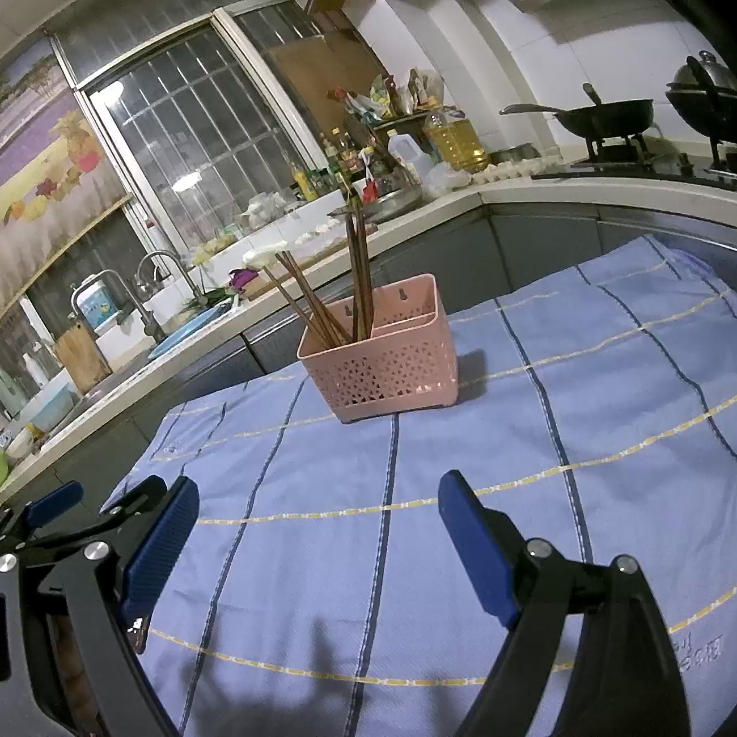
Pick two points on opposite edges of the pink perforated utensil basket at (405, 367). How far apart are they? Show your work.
Physical size: about 16.1 cm
Edge pixels: (310, 376), (451, 335)
Size in the image = sqrt((451 - 310)^2 + (376 - 335)^2) = 147 px
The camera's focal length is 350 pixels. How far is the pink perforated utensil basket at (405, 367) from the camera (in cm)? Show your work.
Distance = focal length * physical size / size in the image = 350 * 16.1 / 147 = 38.3 cm
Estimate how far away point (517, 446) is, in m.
0.274
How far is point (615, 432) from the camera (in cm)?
21.8
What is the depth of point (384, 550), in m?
0.268
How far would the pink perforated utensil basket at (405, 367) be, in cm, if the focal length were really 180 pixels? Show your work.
Distance = focal length * physical size / size in the image = 180 * 16.1 / 147 = 19.7 cm
